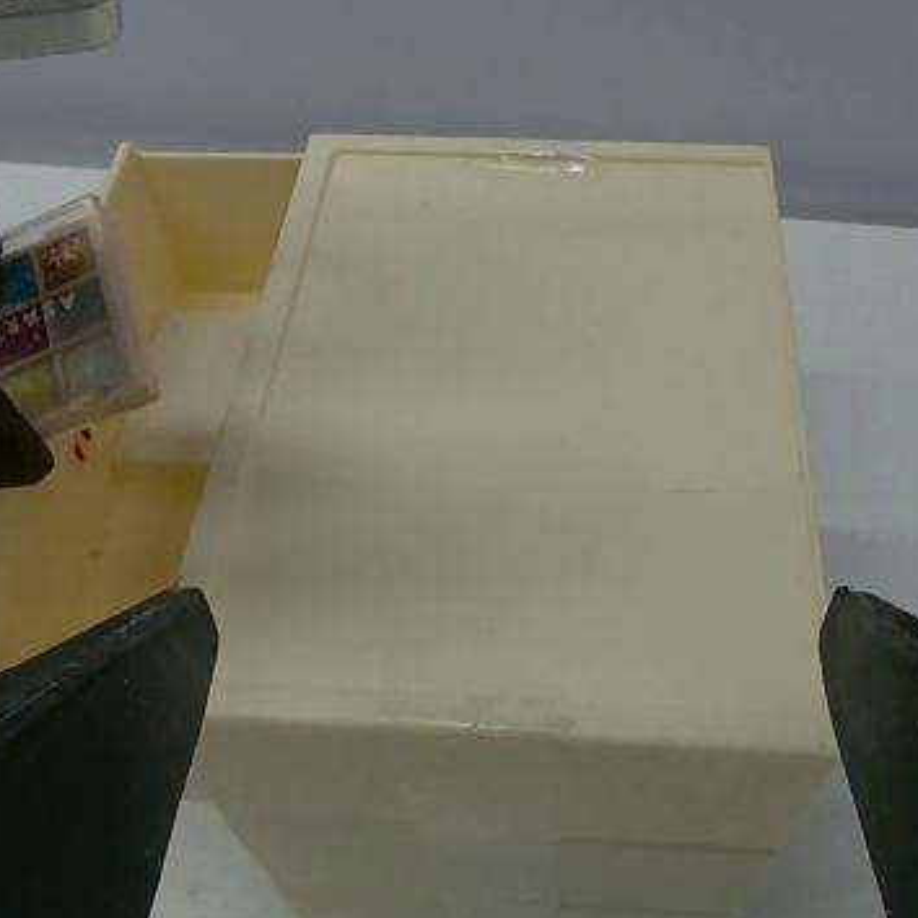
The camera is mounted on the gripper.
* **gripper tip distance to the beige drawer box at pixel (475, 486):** 0.13 m
